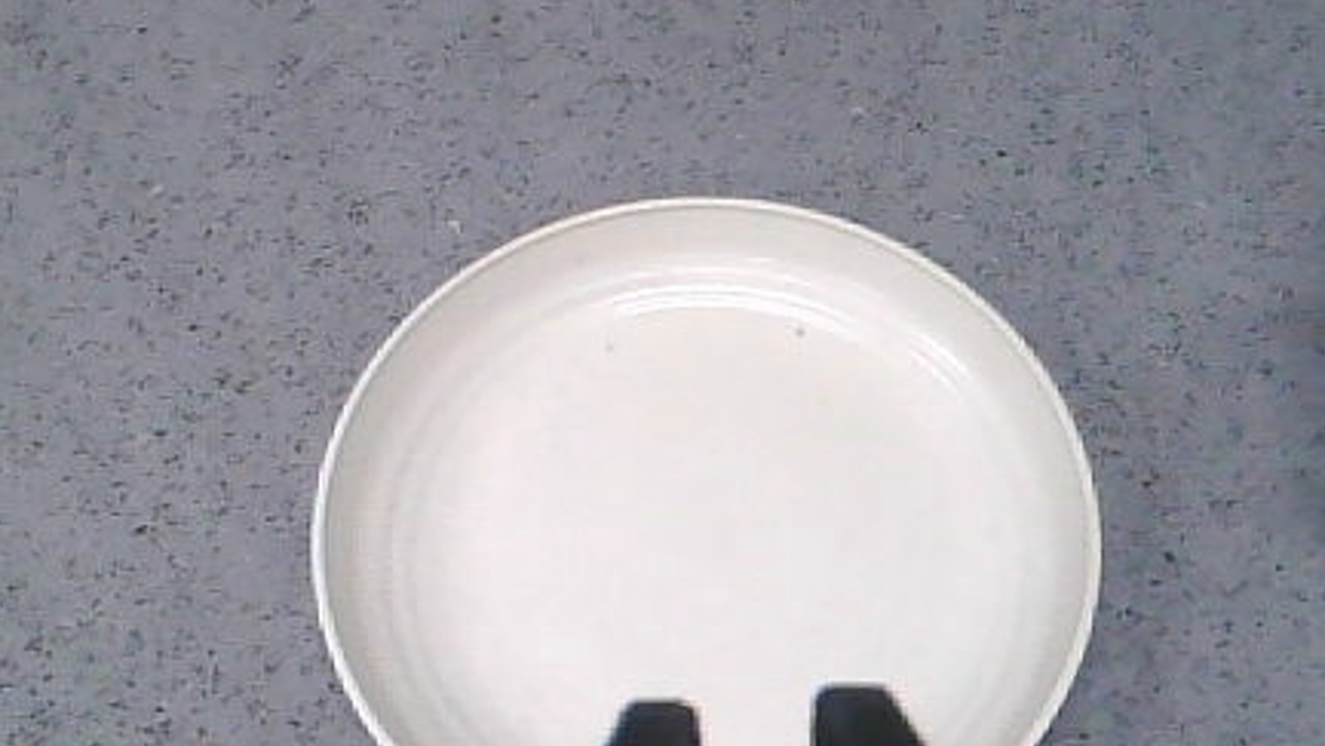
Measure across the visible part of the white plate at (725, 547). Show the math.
Physical size ≈ 19.3 cm
Edges: (328, 457), (1087, 629)
Apparent size = √((1087 - 328)² + (629 - 457)²) = 778 px
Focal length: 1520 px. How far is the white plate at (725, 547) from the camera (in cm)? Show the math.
Depth = focal length · physical size / apparent size = 1520 · 19.3 / 778 = 37.7 cm
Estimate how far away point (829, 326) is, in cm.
43.2
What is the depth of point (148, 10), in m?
0.507
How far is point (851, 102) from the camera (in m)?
0.497
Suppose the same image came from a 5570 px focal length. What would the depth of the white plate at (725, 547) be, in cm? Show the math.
Depth = focal length · physical size / apparent size = 5570 · 19.3 / 778 = 138.2 cm
